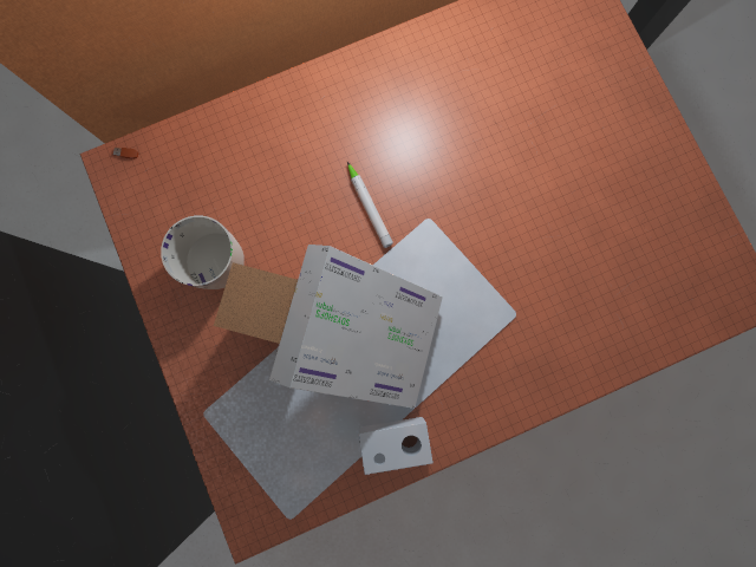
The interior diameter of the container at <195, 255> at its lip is 94mm.
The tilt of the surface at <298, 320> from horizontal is 42 degrees.
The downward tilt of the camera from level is 82 degrees.
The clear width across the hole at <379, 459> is 16mm.
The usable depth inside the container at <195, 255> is 81mm.
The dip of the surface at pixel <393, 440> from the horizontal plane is 0 degrees.
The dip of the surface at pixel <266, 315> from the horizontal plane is 0 degrees.
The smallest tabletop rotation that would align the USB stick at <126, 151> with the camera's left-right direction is 8 degrees.
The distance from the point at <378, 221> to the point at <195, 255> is 284mm.
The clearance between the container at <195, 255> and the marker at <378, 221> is 195mm.
